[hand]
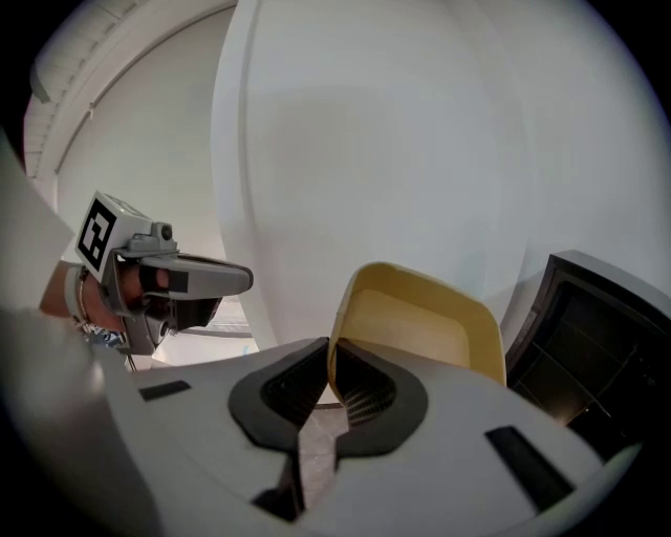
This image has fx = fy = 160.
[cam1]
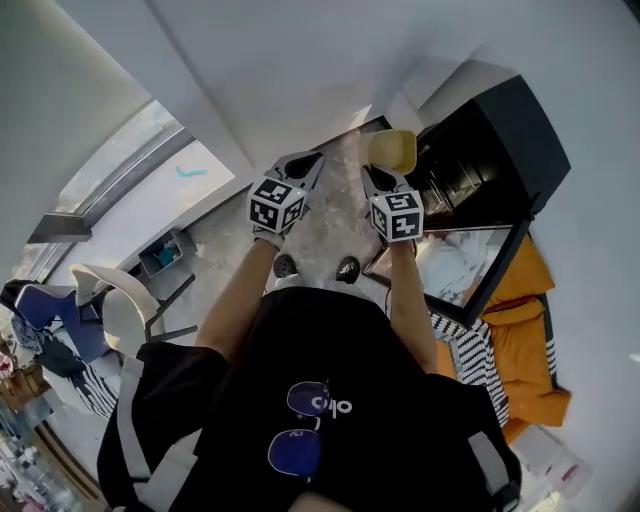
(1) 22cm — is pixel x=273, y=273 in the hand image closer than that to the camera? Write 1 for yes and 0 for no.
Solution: 0
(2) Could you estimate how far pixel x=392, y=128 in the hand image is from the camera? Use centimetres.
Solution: 36.0
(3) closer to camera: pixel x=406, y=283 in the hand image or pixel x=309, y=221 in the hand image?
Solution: pixel x=406, y=283 in the hand image
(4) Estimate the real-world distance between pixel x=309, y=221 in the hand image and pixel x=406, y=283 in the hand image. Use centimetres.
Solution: 36.4
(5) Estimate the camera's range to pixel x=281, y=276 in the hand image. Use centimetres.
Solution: 48.5
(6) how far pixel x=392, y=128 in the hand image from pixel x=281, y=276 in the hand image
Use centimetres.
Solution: 56.2
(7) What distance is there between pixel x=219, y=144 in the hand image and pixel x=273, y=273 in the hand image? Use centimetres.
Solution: 43.2
